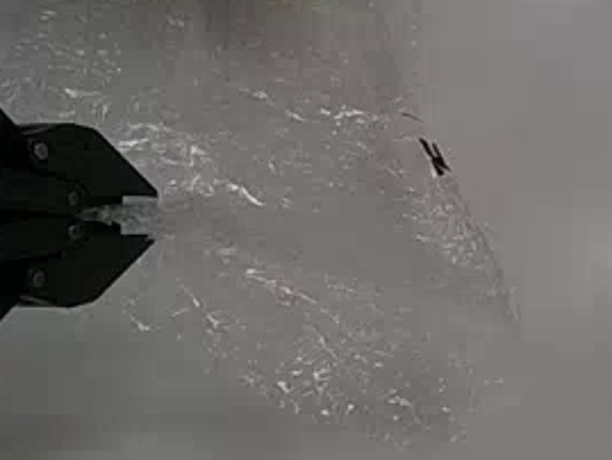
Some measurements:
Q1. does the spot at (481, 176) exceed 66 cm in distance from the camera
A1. No

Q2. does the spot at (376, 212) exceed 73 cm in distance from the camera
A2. No

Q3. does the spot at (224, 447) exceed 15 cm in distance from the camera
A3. Yes

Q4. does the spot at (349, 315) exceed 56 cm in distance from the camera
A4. No

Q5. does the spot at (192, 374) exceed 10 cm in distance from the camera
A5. Yes

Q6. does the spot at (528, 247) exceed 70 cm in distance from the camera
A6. No

